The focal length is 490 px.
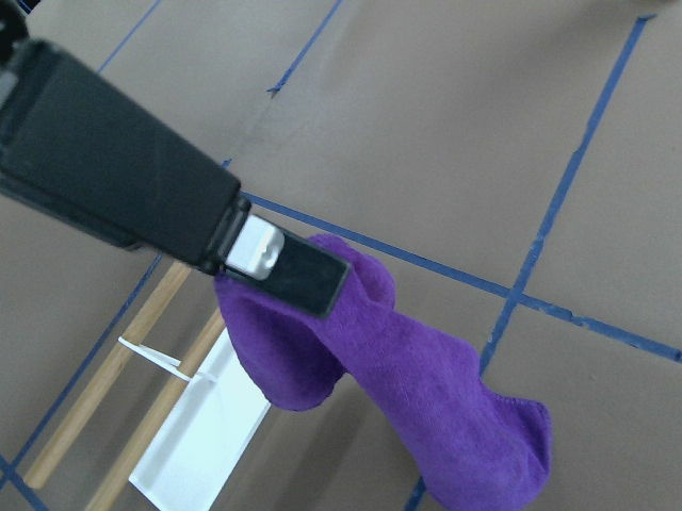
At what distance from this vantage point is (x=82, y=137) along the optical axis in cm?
13.1

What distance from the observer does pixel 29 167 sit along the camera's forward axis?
0.12 meters

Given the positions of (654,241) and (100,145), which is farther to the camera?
(654,241)

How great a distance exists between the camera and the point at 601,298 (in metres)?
0.41

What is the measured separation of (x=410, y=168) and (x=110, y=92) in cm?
43.1

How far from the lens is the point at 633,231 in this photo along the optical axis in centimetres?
42.3

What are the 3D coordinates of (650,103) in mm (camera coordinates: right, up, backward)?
(296, 144, -472)

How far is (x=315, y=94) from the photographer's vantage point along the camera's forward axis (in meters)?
0.65

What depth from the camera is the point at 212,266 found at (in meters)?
0.16

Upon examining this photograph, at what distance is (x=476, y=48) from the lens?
1.912 feet

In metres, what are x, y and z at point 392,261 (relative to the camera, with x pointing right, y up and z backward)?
(0.050, -0.007, -0.492)

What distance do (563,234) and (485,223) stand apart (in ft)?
0.23

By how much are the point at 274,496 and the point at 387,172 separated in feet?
1.12

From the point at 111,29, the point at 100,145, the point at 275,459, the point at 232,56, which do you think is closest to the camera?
the point at 100,145

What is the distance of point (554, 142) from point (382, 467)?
349 millimetres

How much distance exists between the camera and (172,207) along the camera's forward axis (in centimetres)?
14.9

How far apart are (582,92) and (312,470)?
1.484ft

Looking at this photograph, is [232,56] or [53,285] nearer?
[53,285]

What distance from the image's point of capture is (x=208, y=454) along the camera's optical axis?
465mm

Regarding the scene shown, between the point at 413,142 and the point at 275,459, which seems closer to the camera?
the point at 275,459

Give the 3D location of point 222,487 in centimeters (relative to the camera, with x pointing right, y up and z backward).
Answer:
(-10.9, -21.2, -44.7)

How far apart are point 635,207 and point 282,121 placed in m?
0.42

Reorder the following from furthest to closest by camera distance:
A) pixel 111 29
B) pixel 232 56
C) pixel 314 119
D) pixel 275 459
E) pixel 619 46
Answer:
pixel 111 29 > pixel 232 56 > pixel 314 119 > pixel 619 46 > pixel 275 459
